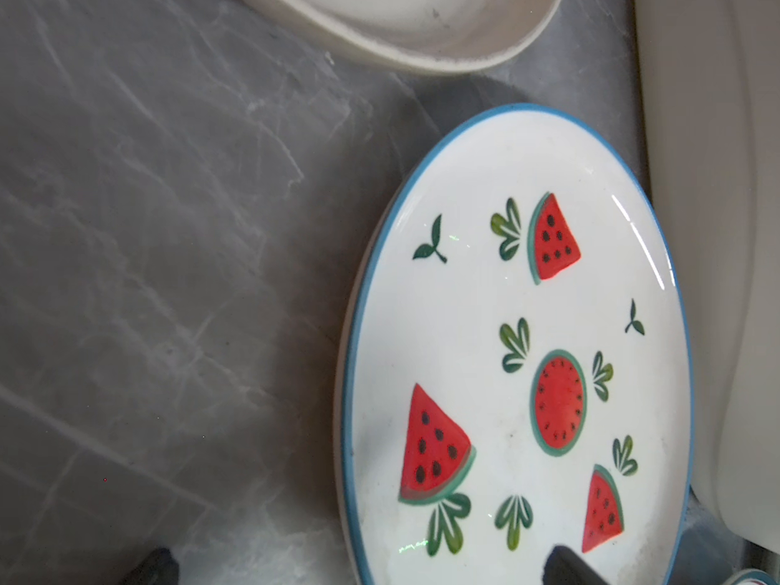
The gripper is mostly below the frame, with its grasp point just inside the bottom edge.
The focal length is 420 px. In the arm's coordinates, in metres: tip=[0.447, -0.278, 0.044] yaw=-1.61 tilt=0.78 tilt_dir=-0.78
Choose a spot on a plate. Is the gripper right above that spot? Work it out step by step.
Plate: at (516, 406)
Spot straight below the gripper: (302, 536)
Offset right in the image ~ 0.083 m
Offset up in the image ~ 0.030 m
Image right, in the arm's axes = (cos(yaw), sin(yaw)) = (cos(-1.61), sin(-1.61)) = (-0.039, -0.999)
Image up, in the arm's axes = (-sin(yaw), cos(yaw)) = (0.999, -0.039)
Move = offset right * image right + offset up * image up = 0.083 * (-0.039, -0.999) + 0.030 * (0.999, -0.039) = (0.027, -0.084) m
Goal = tip + move = (0.447, -0.278) + (0.027, -0.084) = (0.474, -0.362) m
Distance to move = sqrt(0.027**2 + (-0.084)**2) = 0.088 m
Lined up (within 0.02 m)? 0.088 >= 0.02, so no
